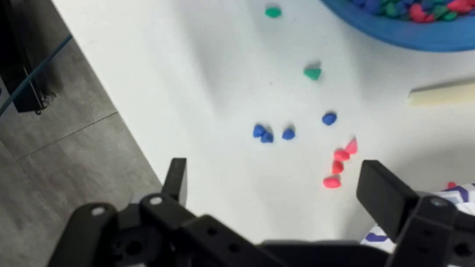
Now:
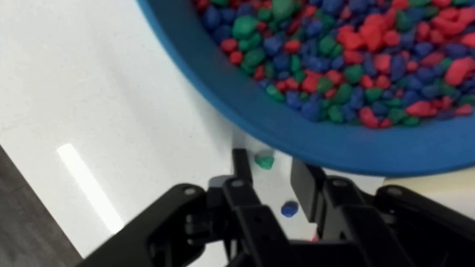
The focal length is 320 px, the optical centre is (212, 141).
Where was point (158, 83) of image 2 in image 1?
[227, 0]
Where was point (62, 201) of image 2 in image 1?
[137, 109]
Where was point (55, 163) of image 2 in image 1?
[133, 74]
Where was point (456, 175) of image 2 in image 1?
[472, 84]
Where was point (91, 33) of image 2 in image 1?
out of view
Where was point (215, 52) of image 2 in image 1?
out of view
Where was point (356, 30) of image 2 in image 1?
out of view
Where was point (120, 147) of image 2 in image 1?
[190, 60]
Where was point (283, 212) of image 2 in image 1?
[325, 120]
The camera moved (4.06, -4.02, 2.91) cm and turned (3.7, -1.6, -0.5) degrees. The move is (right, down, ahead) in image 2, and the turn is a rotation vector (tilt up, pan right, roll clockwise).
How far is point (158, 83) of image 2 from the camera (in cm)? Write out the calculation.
In image 1: (227, 0)
Lens distortion: small
Without the rotation = (227, 0) rotated by (-3.7, 1.6, 0.5) degrees = (237, 24)
Parallax in x = 237 − 158 = 79 px
Pixels from centre = 237 − 212 = 25 px
Depth = (focal length × move right − pixels from centre × move ahead) ÷ parallax = (320 × 4.06 − 25 × 2.91) ÷ 79 = (1299.2 − 72.75) ÷ 79 = 1226.45 ÷ 79 = 15.5 cm
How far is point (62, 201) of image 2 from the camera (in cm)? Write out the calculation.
In image 1: (137, 109)
Lens distortion: small
Without the rotation = (137, 109) rotated by (-3.7, 1.6, 0.5) degrees = (147, 129)
Parallax in x = 147 − 62 = 85 px
Pixels from centre = 147 − 212 = -65 px
Depth = (focal length × move right − pixels from centre × move ahead) ÷ parallax = (320 × 4.06 − (-65) × 2.91) ÷ 85 = (1299.2 − (-189.15)) ÷ 85 = 1488.35 ÷ 85 = 17.5 cm
